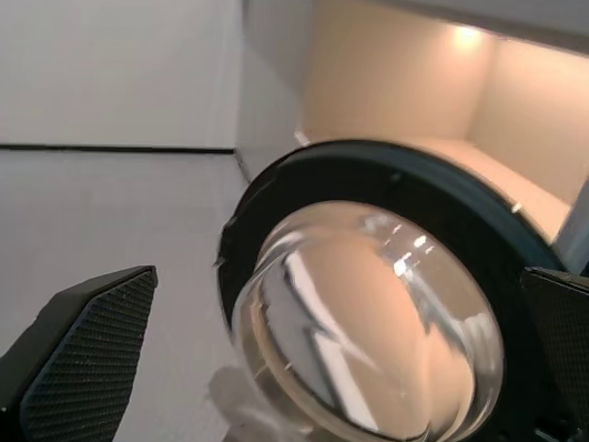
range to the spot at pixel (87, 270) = 41 in
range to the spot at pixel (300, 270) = 17 in
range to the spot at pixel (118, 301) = 4 in
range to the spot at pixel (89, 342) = 3 in
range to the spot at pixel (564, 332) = 4 in
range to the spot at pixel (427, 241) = 15 in
